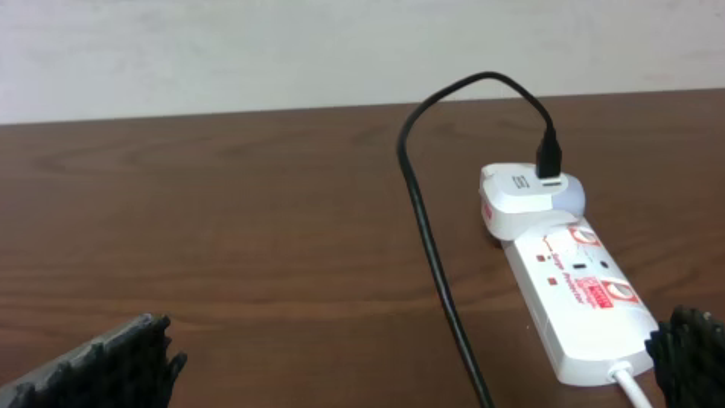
The distance from the camera to the spot at pixel column 213, row 127 is 23.0 inches.
Of the spot at pixel column 308, row 29 and the spot at pixel column 262, row 209, the more distant from the viewpoint is the spot at pixel column 308, row 29.
Measured from the camera, the spot at pixel column 689, row 52 is 22.4 inches away.
The distance between the lens and the spot at pixel column 378, row 381 is 11.1 inches.
The spot at pixel column 576, row 296 sits 11.4 inches from the camera.
The image puts the spot at pixel column 79, row 267 at a depth of 15.5 inches.
